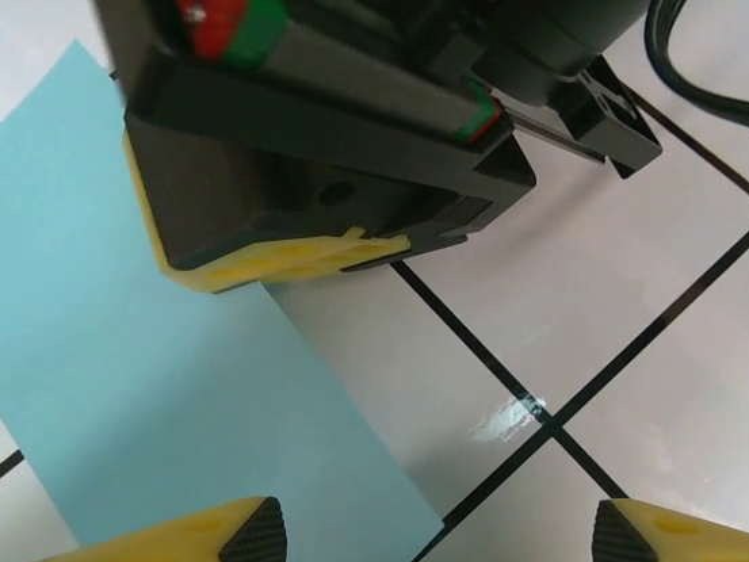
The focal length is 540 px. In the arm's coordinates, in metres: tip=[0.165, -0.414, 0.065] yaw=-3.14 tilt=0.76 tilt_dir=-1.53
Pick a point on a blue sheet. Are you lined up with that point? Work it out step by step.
Blue sheet: at (157, 400)
Where the gripper would land if lowered vertically: (444, 513)
Error right in the image ~ -0.089 m
Error up in the image ~ 0.032 m
Image right, in the arm's axes = (cos(yaw), sin(yaw)) = (cos(-3.14), sin(-3.14)) = (-1.000, -0.002)
Image up, in the arm's axes = (-sin(yaw), cos(yaw)) = (0.002, -1.000)
Move = error right * image right + error up * image up = -0.089 * (-1.000, -0.002) + 0.032 * (0.002, -1.000) = (0.089, -0.032) m
Target = tip + move = (0.165, -0.414) + (0.089, -0.032) = (0.254, -0.446) m
Length of the move = sqrt(0.089**2 + (-0.032)**2) = 0.095 m
Lined up (within 0.02 m)? 0.095 >= 0.02, so no
